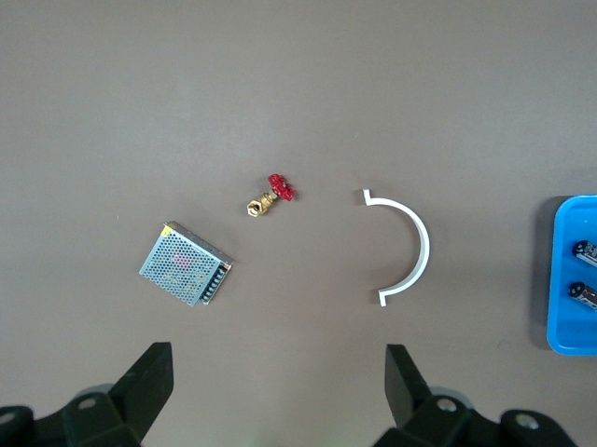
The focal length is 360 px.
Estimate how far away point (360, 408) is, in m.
0.664
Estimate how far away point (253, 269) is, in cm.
63.5
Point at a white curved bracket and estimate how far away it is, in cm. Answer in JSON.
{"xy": [423, 255], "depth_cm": 59.1}
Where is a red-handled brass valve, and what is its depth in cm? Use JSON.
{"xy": [283, 190], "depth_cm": 57.1}
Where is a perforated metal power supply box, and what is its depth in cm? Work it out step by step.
Position in the image: (183, 264)
Endpoints: (154, 245), (218, 286)
Span in pixels = √((218 − 154)² + (286 − 245)²) = 76 px
Physical span ≈ 12.7 cm
Depth = focal length × physical span ÷ span in pixels = 360 × 12.7 ÷ 76 = 60.2 cm
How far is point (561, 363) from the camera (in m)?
0.626
